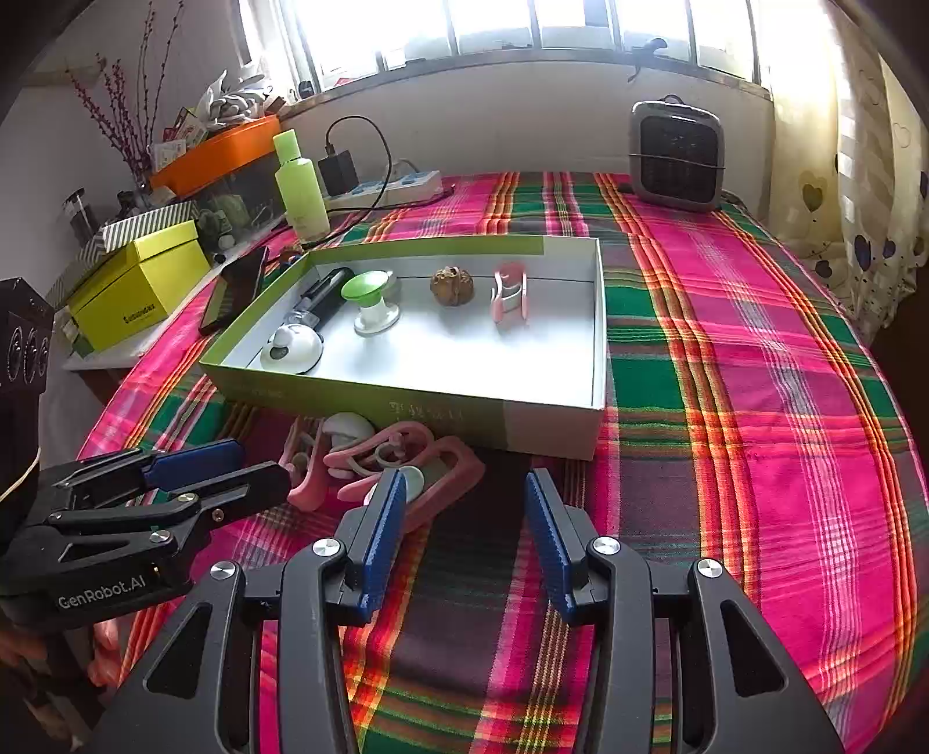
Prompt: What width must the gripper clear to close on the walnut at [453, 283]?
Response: 1.1 inches.

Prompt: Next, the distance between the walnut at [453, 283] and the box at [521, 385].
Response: 3.4 inches.

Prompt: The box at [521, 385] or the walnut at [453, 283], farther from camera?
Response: The walnut.

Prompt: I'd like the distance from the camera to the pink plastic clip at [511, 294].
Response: 8.7 inches.

